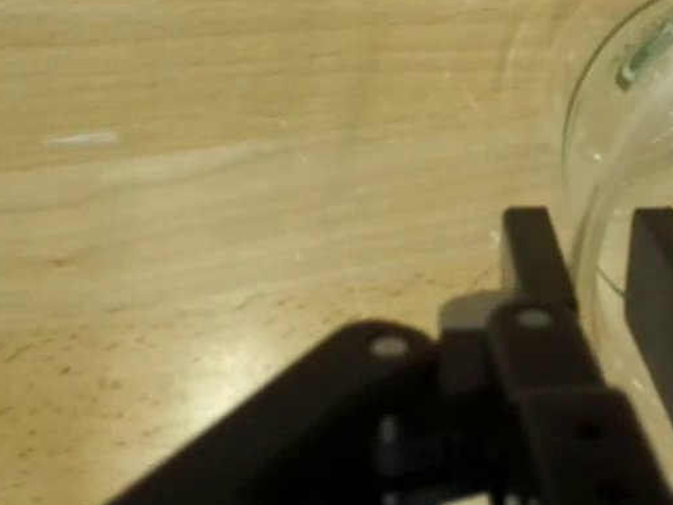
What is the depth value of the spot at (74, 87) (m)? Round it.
0.24 m.
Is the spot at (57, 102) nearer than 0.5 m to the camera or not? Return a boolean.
True
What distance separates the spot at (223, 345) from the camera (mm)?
268 mm.
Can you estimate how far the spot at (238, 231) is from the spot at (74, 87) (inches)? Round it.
2 in.
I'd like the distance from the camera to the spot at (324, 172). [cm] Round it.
25 cm.
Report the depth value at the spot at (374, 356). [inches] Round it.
5 in.
